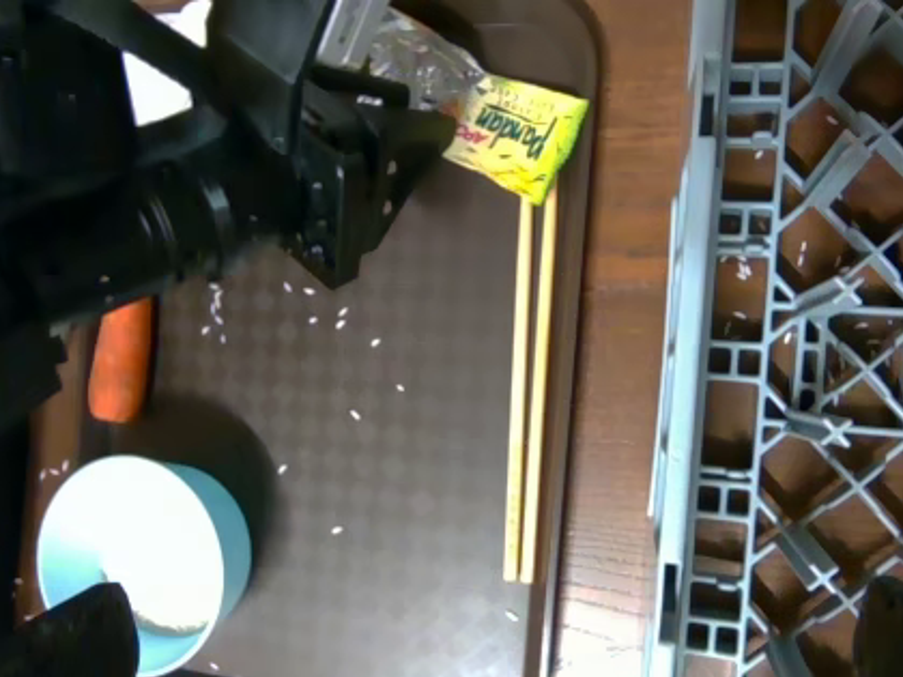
[request] Seen by the camera, which item is not farther right, the yellow-green snack wrapper or the carrot?
[reply] the carrot
[request] From the camera, which is not to the left of the other, the carrot or the yellow-green snack wrapper?
[reply] the yellow-green snack wrapper
[request] Which of the yellow-green snack wrapper or the carrot sits with a smaller gap to the image's lower border?
[reply] the carrot
